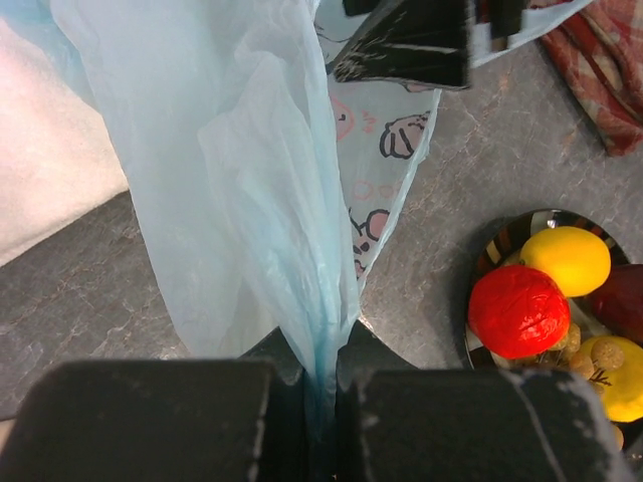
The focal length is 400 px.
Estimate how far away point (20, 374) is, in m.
0.288
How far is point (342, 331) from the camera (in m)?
0.099
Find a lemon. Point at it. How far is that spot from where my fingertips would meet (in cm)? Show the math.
Where the fingertips would meet: at (322, 291), depth ≈ 14.9 cm
Lemon: at (568, 253), depth ≈ 34.7 cm
Ahead = object depth − fingertip depth = 34.7 − 14.9 = 19.8 cm
Right of the fingertips ≈ 21.6 cm
Down from the fingertips ≈ -0.9 cm
Distance = √(ahead² + right² + down²) = √(19.8² + 21.6² + (-0.9)²) = 29.3 cm
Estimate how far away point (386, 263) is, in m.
0.371
